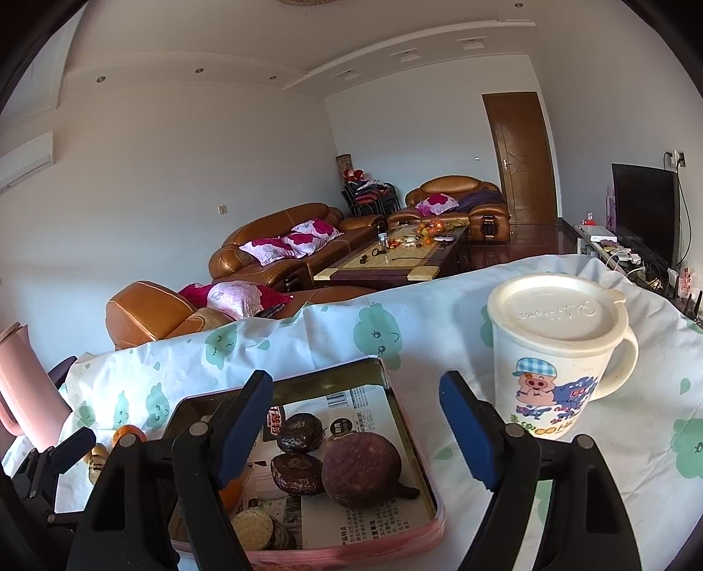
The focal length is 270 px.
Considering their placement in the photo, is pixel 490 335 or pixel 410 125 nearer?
pixel 490 335

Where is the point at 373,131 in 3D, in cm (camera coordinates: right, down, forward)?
(30.8, -280.1, 378.0)

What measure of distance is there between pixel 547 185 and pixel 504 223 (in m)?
1.476

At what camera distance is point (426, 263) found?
4.869 ft

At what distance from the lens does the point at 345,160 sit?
13.793 feet

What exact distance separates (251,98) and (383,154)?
2.262m

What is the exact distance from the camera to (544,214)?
3.233 meters

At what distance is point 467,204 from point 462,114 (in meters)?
1.610

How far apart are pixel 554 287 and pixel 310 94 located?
4.883 m

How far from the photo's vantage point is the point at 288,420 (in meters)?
0.201

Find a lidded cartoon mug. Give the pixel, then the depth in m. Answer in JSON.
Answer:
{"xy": [553, 356], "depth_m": 0.106}

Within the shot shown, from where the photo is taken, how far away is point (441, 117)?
324.2 centimetres

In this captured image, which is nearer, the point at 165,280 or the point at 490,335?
the point at 490,335

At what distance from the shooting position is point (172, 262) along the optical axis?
6.932ft

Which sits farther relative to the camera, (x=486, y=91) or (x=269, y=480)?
(x=486, y=91)

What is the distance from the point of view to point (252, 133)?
2.751 meters

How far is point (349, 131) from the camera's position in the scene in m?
3.946

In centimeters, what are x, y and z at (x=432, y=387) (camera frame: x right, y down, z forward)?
(6.9, 7.6, 22.6)
